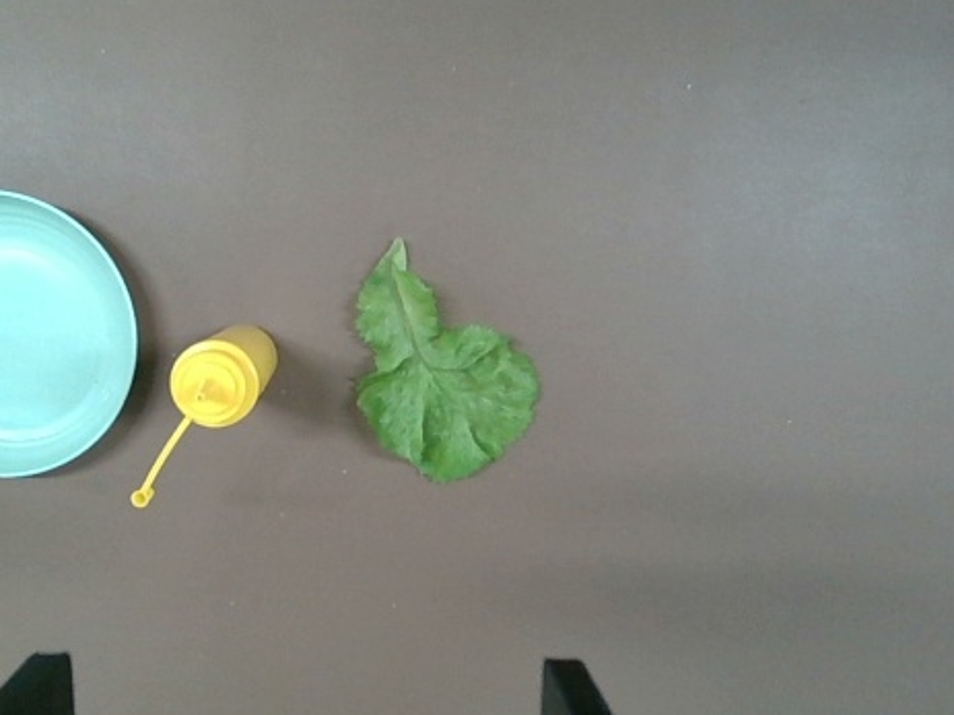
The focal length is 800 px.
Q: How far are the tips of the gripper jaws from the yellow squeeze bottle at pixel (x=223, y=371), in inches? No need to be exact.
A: 11 in.
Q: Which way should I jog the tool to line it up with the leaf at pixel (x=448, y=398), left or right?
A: Right.
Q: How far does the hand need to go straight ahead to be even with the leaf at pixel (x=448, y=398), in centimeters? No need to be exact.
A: 40 cm.
